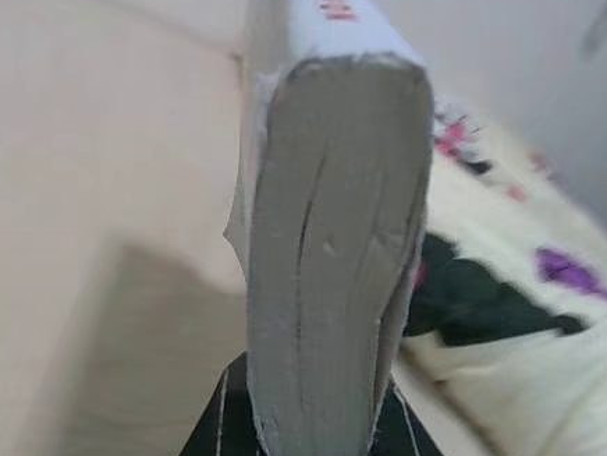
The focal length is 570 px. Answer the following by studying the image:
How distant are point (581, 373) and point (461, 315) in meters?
0.078

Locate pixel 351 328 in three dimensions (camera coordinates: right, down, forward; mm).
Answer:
(5, 11, 64)

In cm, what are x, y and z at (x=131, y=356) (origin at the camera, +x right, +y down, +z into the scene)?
(-8.0, 6.0, 25.5)

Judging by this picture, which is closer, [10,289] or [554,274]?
[10,289]

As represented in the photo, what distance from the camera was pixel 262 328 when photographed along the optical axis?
0.064 meters

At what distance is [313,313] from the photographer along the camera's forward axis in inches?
2.50

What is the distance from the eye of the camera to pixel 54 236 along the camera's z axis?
0.987 feet

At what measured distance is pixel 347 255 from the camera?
62mm

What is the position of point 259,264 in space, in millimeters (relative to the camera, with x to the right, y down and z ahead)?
(-5, 4, 62)

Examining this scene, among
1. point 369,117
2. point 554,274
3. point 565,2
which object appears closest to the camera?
point 369,117

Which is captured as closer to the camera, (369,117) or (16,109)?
(369,117)

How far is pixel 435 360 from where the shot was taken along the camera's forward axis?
1.161ft

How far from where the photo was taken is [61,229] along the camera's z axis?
308 mm

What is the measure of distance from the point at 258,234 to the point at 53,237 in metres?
0.271

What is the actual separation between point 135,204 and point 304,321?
1.064 feet

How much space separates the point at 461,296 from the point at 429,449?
298 mm

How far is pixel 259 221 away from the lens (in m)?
0.061

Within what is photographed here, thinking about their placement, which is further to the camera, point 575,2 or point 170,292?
point 575,2

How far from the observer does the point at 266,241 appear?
62 mm

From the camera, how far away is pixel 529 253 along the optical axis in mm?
473

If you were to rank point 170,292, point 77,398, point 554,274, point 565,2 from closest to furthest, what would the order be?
point 77,398, point 170,292, point 554,274, point 565,2

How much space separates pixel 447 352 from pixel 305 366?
309mm

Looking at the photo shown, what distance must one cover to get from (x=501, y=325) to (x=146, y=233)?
8.87 inches
